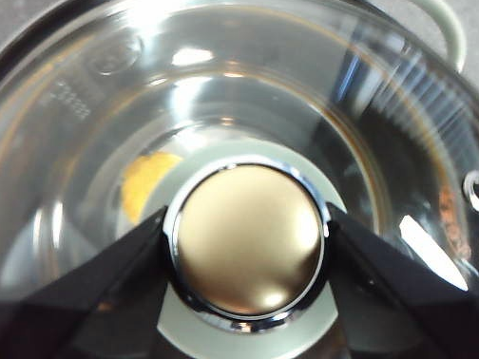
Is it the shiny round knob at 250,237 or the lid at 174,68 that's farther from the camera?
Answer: The lid.
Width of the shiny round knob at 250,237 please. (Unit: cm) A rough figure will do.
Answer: 4 cm, roughly.
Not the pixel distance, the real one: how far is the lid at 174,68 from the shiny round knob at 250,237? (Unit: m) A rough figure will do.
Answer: Looks like 0.10 m.
